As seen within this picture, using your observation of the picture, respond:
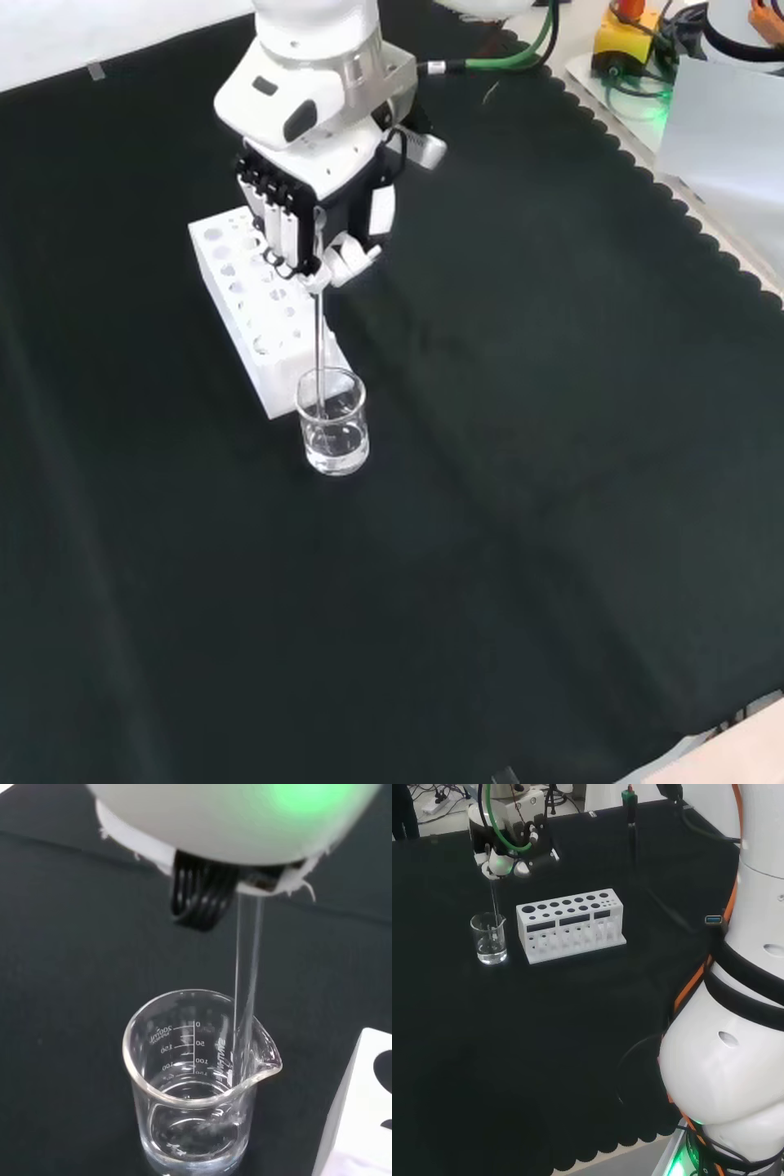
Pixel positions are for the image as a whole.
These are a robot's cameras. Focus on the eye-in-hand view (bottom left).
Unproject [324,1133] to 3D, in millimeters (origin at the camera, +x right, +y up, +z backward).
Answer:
(73, -88, -288)

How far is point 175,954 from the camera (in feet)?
1.36

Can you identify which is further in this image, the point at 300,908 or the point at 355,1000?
the point at 300,908

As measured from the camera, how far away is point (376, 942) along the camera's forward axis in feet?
1.40

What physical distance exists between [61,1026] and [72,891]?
0.17 m

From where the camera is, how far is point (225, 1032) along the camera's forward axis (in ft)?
0.88

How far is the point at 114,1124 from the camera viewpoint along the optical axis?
0.31 meters

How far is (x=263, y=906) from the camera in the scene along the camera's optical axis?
1.478ft

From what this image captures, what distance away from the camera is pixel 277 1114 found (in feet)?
1.03

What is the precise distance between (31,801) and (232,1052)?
0.46 metres

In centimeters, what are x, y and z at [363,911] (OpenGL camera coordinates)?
(15.1, 6.2, -45.6)

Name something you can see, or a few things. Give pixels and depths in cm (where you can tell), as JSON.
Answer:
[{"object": "white test tube rack", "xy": [382, 1111], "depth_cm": 22.4}, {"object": "clear glass beaker", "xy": [199, 1086]}, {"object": "thin glass rod", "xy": [246, 975]}]

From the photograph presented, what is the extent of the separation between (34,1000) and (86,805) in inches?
12.09

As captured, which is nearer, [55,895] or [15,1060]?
[15,1060]

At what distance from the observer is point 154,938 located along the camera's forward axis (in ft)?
1.41

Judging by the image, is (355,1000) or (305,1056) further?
(355,1000)

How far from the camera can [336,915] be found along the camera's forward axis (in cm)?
45.2

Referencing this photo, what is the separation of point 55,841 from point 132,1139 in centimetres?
35.6
